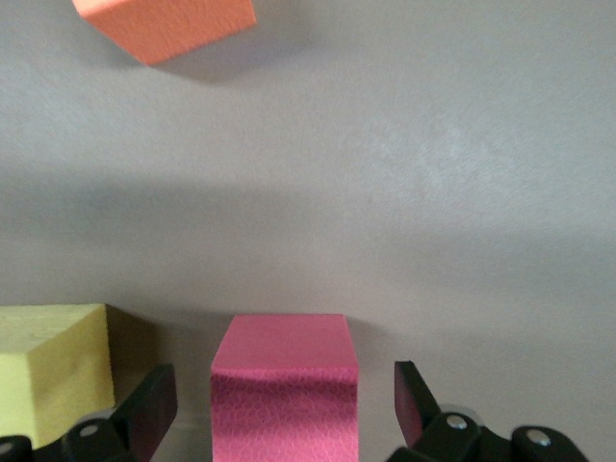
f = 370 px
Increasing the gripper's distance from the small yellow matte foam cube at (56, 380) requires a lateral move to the right.
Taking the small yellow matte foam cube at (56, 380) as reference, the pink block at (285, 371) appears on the right side in the photo.
